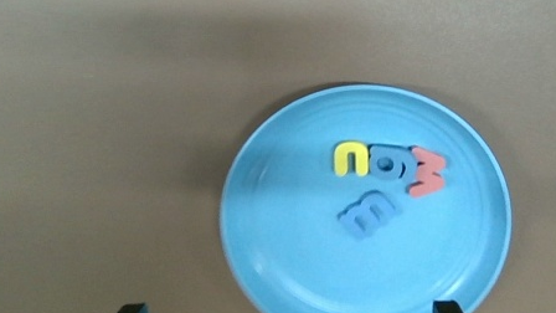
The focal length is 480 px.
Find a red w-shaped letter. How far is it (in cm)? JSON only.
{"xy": [430, 181], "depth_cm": 33.1}
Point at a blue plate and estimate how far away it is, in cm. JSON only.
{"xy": [350, 280], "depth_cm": 35.8}
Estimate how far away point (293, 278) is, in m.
0.358
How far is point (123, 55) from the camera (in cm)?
33.4
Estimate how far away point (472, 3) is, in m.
0.310
